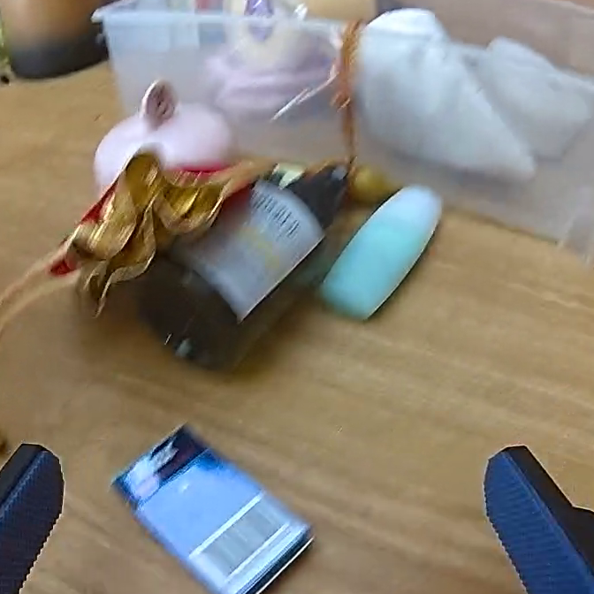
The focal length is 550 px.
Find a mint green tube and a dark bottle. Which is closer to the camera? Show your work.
Mint green tube: pixel (382, 254), depth ≈ 18.9 cm
Dark bottle: pixel (245, 271), depth ≈ 14.8 cm
Compare the depths: 14.8 < 18.9
Answer: dark bottle
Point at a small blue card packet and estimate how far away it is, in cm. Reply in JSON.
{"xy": [214, 528], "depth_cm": 12.5}
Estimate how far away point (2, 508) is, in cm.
8.0
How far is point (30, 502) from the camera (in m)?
0.090
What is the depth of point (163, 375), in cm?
16.9
